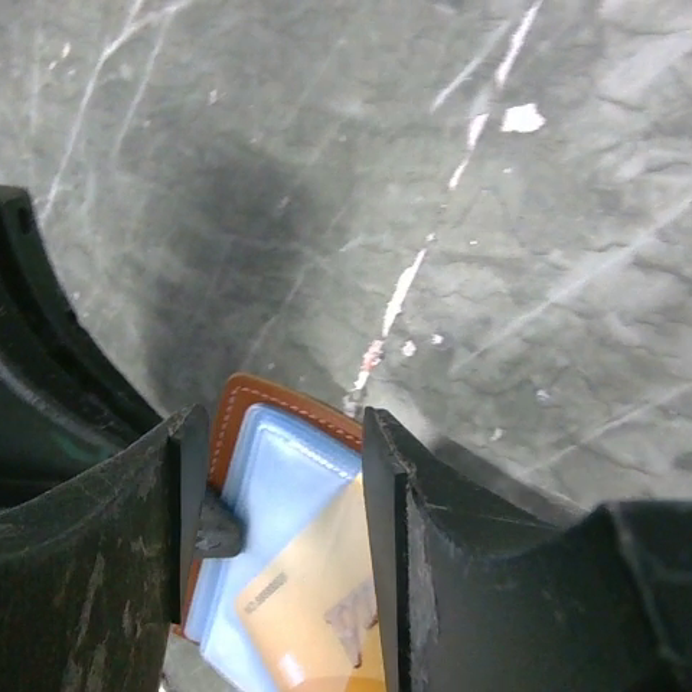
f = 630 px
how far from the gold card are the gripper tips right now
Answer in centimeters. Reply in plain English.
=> The gap is 6.0 centimetres.
